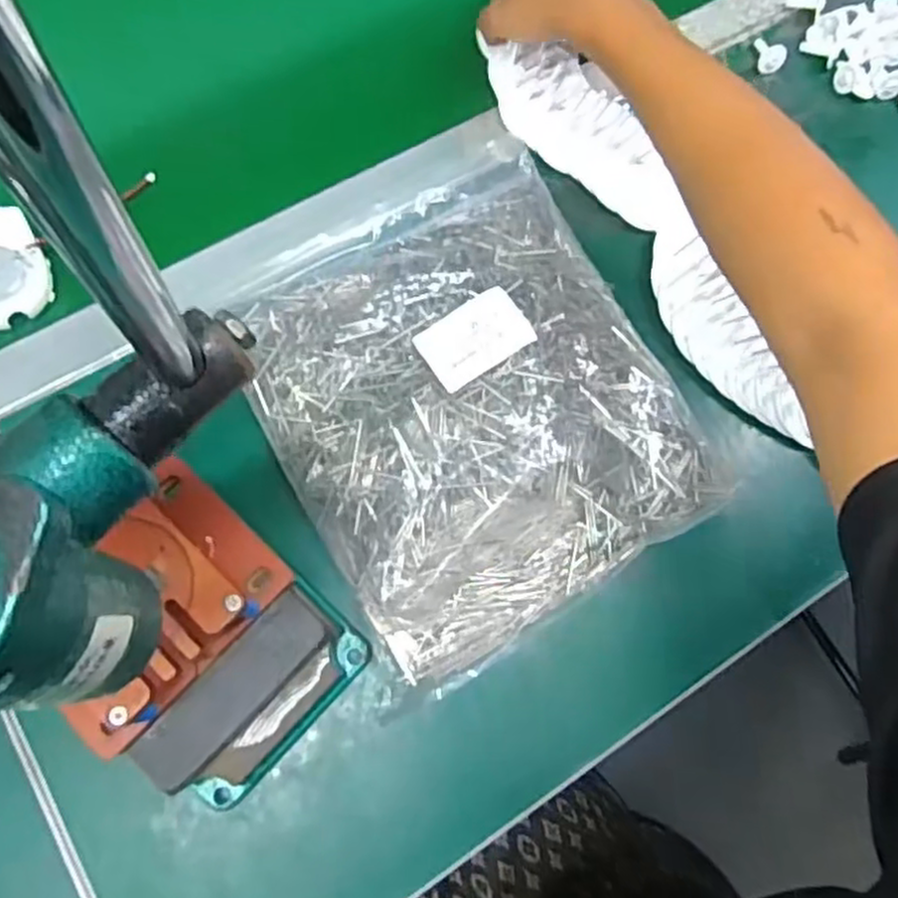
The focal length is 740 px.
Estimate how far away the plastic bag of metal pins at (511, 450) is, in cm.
43.6
